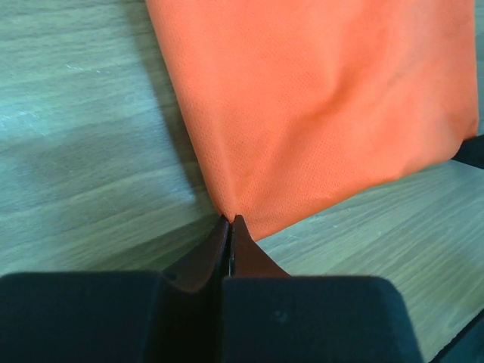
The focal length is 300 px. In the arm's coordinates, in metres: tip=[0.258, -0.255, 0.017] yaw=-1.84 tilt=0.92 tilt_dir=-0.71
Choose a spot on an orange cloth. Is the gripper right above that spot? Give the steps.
Orange cloth: pixel (314, 102)
Where the gripper would land: (226, 220)
Gap right in the image ≈ 0.052 m
Gap up in the image ≈ 0.064 m
Image right, in the arm's axes = (cos(yaw), sin(yaw)) = (cos(-1.84), sin(-1.84)) = (-0.266, -0.964)
Image up, in the arm's axes = (-sin(yaw), cos(yaw)) = (0.964, -0.266)
Move = gap right * image right + gap up * image up = 0.052 * (-0.266, -0.964) + 0.064 * (0.964, -0.266) = (0.048, -0.067) m
Goal = tip + move = (0.258, -0.255) + (0.048, -0.067) = (0.306, -0.322) m
Length of the move = sqrt(0.048^2 + (-0.067)^2) = 0.082 m
Lined up (within 0.02 m)? 0.082 >= 0.02, so no
